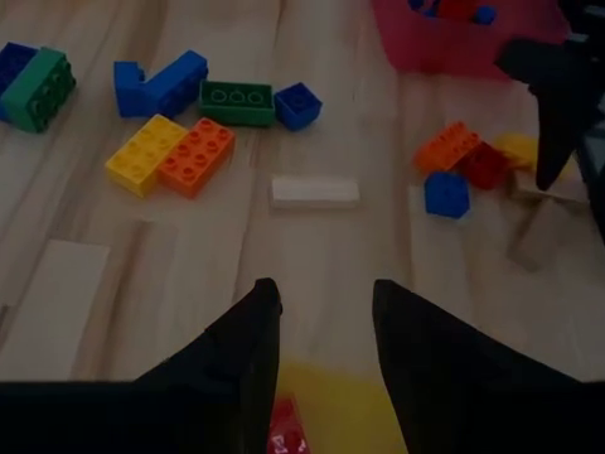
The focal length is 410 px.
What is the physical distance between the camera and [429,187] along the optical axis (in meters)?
0.360

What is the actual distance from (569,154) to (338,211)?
175 millimetres

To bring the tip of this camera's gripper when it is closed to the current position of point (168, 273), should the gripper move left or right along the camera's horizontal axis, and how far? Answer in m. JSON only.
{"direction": "left", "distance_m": 0.104}

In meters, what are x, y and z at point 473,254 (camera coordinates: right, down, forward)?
(0.146, 0.023, 0.352)

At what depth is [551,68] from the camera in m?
0.256

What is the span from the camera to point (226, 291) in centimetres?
29.2

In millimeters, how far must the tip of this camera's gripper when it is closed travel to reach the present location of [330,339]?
192

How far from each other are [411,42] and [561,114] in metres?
0.190

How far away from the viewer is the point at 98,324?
263 millimetres

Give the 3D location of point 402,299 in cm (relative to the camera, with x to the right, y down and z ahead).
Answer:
(2.3, 1.6, 9.3)

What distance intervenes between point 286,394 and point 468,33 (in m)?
0.380

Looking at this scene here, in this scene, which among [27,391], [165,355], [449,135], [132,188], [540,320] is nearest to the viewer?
[27,391]

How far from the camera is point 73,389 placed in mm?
34

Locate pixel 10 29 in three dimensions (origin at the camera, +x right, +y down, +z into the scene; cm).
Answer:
(-27.0, -18.3, 36.8)

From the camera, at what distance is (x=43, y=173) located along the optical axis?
307mm

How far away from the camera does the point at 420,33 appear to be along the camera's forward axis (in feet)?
1.336

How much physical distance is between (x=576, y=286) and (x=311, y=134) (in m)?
0.270

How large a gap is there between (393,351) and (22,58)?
1.246 feet

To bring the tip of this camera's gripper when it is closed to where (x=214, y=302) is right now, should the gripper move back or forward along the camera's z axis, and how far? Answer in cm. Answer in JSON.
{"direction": "forward", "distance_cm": 17.7}

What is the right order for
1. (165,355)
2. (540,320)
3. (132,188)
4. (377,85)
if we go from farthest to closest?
(377,85)
(540,320)
(132,188)
(165,355)

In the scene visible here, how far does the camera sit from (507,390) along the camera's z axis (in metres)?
0.055

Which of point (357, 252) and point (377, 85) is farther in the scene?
point (377, 85)

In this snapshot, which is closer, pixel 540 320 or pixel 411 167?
pixel 540 320

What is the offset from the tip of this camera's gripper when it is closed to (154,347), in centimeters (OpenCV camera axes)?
(-10.5, 5.9, 15.4)

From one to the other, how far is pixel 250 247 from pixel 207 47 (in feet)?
0.741

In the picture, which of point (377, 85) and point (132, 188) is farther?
point (377, 85)

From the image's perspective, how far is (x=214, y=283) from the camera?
0.962 feet
